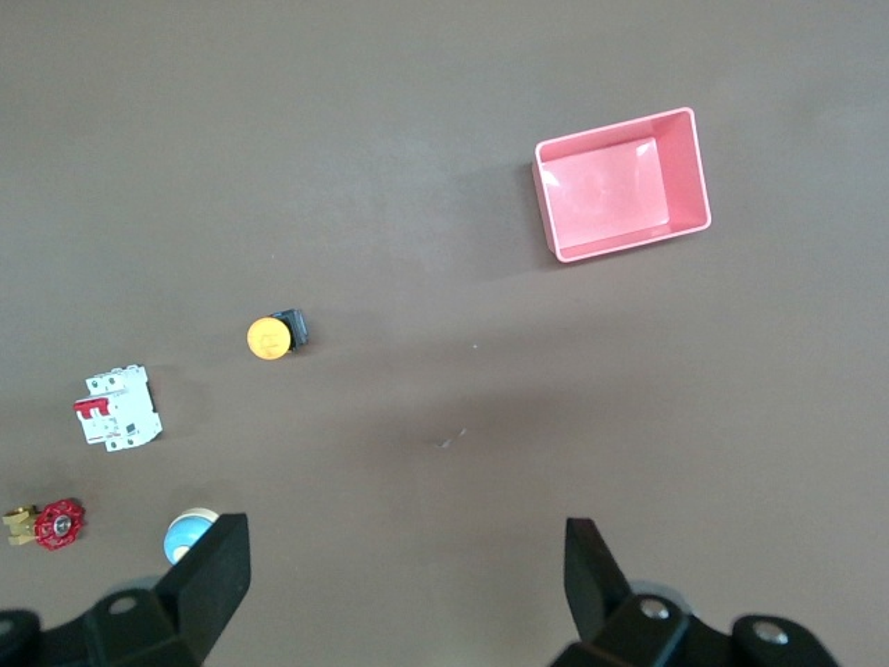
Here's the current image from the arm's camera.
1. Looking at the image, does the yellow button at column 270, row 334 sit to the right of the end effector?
no
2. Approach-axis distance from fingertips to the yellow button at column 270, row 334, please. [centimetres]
33.6cm
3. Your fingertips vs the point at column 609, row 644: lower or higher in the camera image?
higher
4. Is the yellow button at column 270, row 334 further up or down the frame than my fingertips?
up
